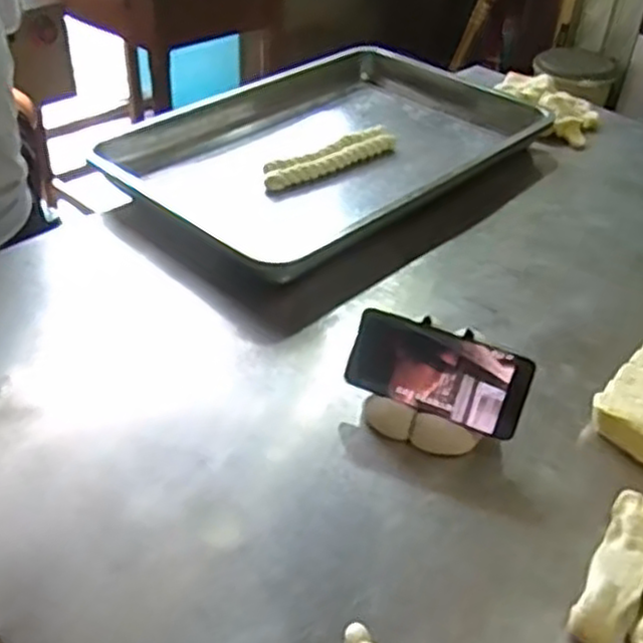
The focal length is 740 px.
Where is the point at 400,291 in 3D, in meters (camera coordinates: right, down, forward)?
(0.091, -0.034, 0.861)

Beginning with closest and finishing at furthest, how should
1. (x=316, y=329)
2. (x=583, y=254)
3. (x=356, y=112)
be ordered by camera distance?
(x=316, y=329) < (x=583, y=254) < (x=356, y=112)

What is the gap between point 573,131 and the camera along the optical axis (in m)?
1.195

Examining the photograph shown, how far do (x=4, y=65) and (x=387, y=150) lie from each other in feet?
1.873

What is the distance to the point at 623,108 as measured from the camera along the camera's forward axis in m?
2.529

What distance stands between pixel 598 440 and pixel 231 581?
14.35 inches

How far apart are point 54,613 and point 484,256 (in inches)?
24.48

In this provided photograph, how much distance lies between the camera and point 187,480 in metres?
0.650

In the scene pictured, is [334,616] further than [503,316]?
No

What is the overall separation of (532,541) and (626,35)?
2.328m

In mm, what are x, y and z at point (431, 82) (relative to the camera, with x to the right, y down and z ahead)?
(189, -411, 1278)

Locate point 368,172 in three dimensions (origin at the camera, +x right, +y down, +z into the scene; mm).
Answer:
(70, -224, 1112)

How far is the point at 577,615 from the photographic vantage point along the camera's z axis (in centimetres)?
53.9

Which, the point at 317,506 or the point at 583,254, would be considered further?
the point at 583,254

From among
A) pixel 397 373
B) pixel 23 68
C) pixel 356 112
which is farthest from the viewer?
pixel 23 68

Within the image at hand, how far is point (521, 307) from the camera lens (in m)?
0.852

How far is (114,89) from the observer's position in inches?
105.07

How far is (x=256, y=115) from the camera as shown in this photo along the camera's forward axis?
1.259m

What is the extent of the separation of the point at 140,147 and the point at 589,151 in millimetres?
702

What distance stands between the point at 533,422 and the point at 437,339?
0.135 m

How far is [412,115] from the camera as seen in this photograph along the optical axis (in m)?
1.269

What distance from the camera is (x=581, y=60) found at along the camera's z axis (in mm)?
2573

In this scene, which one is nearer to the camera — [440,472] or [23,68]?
[440,472]
